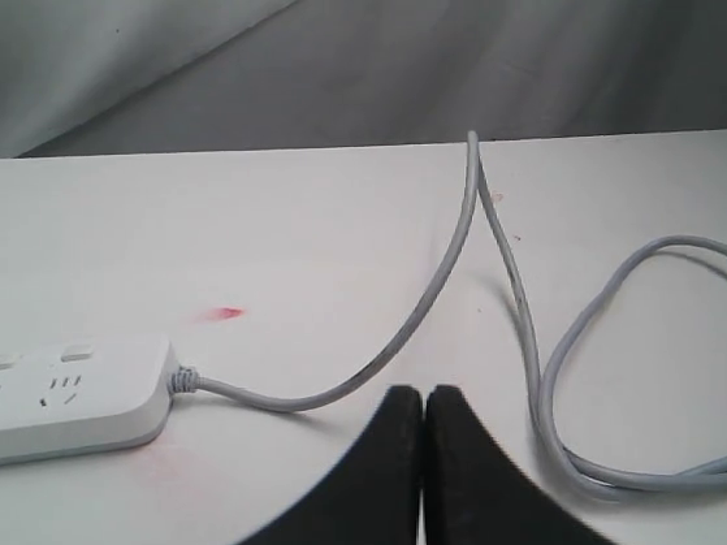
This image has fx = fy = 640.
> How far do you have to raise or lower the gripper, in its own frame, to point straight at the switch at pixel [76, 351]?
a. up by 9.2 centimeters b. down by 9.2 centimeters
b
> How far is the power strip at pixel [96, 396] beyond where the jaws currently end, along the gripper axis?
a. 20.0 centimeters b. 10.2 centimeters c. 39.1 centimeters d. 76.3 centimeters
a
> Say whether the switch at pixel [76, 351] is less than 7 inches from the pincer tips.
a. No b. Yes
a
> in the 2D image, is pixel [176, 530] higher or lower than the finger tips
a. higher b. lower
b
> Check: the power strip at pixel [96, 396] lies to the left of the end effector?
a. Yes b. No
a
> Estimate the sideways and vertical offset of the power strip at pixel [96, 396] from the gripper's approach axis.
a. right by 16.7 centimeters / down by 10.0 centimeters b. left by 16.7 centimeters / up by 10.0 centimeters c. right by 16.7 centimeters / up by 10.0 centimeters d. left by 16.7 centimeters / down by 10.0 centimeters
d
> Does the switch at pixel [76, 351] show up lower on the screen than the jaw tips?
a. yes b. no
b
